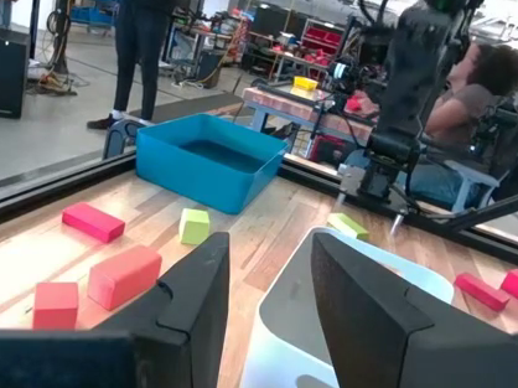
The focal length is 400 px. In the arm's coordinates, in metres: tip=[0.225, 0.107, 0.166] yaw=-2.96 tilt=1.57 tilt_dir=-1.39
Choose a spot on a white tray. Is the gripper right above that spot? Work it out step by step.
White tray: at (288, 314)
Spot straight below the gripper: below the image
Error right in the image ≈ 0.085 m
Error up in the image ≈ 0.230 m
Image right, in the arm's axes = (cos(yaw), sin(yaw)) = (cos(-2.96), sin(-2.96)) = (-0.984, -0.181)
Image up, in the arm's axes = (-sin(yaw), cos(yaw)) = (0.181, -0.984)
Move = error right · image right + error up · image up = 0.085 · (-0.984, -0.181) + 0.230 · (0.181, -0.984) = (-0.042, -0.242) m
New position = tip + move = (0.225, 0.107) + (-0.042, -0.242) = (0.183, -0.135) m
Length of the move = √((-0.042)² + (-0.242)²) = 0.246 m
Lined up (within 0.02 m)? 0.246 ≥ 0.02, so no
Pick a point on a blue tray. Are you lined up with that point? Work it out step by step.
Blue tray: at (207, 161)
Spot straight below the gripper: below the image
Error right in the image ≈ -0.028 m
Error up in the image ≈ 0.427 m
Image right, in the arm's axes = (cos(yaw), sin(yaw)) = (cos(-2.96), sin(-2.96)) = (-0.984, -0.181)
Image up, in the arm's axes = (-sin(yaw), cos(yaw)) = (0.181, -0.984)
Move = error right · image right + error up · image up = -0.028 · (-0.984, -0.181) + 0.427 · (0.181, -0.984) = (0.105, -0.415) m
New position = tip + move = (0.225, 0.107) + (0.105, -0.415) = (0.330, -0.308) m
Length of the move = √(0.105² + (-0.415)²) = 0.428 m
Lined up (within 0.02 m)? 0.428 ≥ 0.02, so no
